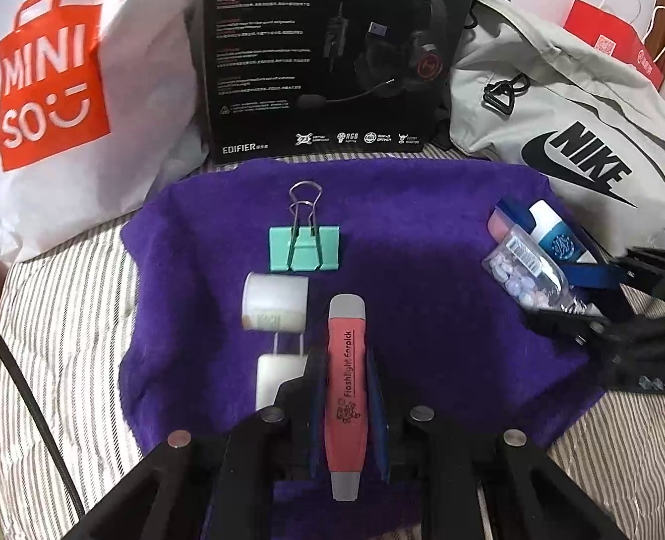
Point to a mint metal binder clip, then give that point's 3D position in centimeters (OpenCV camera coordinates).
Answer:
(305,249), at (-1.6, -1.2, 17.8)

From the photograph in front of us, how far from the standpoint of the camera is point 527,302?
179 mm

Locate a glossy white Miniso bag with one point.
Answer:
[52,97]

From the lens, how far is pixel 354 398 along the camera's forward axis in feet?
0.341

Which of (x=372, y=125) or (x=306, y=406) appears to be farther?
(x=372, y=125)

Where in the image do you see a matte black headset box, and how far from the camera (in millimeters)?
[335, 43], 182 millimeters

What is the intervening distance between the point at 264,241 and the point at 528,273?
17.5cm

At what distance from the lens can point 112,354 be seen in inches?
5.60

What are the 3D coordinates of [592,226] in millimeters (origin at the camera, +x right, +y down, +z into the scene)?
(286, -51, 243)

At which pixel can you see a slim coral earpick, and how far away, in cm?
[347,390], 10.6 cm

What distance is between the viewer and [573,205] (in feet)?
0.793

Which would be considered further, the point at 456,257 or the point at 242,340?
the point at 456,257

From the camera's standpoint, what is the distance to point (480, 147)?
0.268 m

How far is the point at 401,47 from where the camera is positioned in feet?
0.633

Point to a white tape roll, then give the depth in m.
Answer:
[275,303], 0.142 m

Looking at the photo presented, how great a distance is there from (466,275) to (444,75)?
0.182 meters

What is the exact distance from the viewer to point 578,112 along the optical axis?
195 millimetres

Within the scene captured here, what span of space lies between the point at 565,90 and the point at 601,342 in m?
0.258

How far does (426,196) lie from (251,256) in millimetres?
142

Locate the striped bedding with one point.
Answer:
(62, 311)

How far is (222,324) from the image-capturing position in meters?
0.157

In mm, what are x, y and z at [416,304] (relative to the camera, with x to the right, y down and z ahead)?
(51, 21, 179)

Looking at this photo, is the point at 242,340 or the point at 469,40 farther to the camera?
the point at 469,40
